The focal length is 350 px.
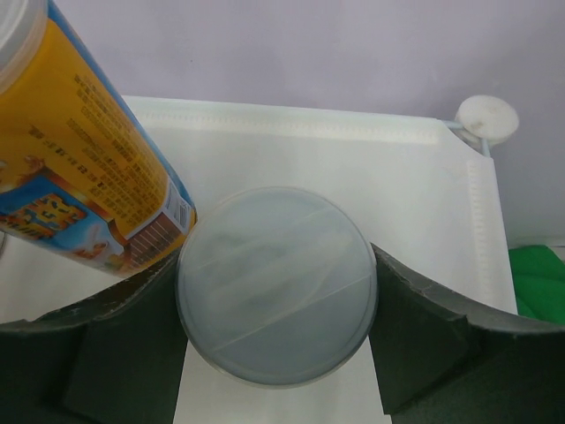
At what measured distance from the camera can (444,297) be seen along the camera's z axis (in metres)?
0.09

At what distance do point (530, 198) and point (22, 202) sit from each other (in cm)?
44.8

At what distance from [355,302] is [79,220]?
10.4cm

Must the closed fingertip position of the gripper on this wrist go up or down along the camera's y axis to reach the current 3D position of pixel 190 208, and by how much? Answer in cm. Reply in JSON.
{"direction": "up", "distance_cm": 1.9}

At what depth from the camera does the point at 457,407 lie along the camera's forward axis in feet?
0.23

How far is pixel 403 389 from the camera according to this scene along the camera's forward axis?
0.09 metres

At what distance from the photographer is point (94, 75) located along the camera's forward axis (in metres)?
0.11

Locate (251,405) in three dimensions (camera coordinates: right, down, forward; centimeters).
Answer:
(-1.4, 8.7, 15.6)

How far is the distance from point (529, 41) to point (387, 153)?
11.5 cm

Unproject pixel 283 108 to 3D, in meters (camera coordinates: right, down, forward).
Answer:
(0.001, -0.070, 0.232)

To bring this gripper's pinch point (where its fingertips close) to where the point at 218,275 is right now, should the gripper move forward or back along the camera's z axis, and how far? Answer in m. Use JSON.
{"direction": "back", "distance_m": 0.036}

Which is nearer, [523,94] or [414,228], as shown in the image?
[414,228]

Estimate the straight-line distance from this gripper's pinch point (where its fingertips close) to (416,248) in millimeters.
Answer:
80

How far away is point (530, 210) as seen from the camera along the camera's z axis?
40.3 cm

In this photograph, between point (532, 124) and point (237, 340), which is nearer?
point (237, 340)

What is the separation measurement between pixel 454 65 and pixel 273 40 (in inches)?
4.88

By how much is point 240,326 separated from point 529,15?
0.782 feet

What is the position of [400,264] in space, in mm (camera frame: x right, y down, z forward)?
(38, 17, 111)

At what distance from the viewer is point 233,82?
0.855 ft

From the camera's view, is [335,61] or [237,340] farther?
[335,61]

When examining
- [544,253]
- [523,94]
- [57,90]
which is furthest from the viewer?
[544,253]

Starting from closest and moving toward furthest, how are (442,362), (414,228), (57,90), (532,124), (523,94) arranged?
(442,362)
(57,90)
(414,228)
(523,94)
(532,124)

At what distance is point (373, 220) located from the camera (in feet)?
0.63

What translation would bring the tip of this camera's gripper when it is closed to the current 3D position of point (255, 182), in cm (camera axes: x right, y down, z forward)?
(-1.4, -3.5, 5.7)

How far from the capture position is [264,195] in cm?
12.4

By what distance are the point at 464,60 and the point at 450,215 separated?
11.4cm

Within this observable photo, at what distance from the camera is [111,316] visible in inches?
2.90
